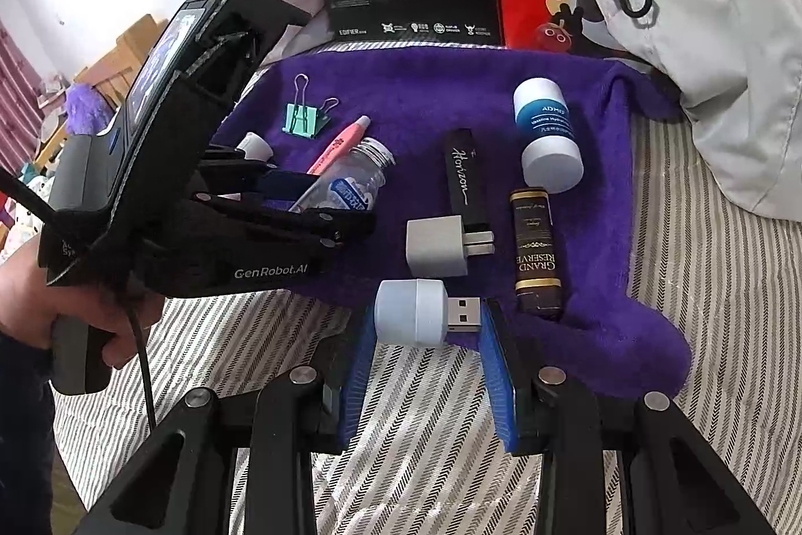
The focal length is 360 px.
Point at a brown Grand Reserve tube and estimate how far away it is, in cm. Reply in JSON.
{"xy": [540, 294], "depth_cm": 16.3}
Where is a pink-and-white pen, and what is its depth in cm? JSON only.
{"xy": [338, 141], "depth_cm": 26.1}
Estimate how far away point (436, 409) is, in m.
0.15
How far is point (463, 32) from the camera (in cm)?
33.0
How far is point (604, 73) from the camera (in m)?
0.22
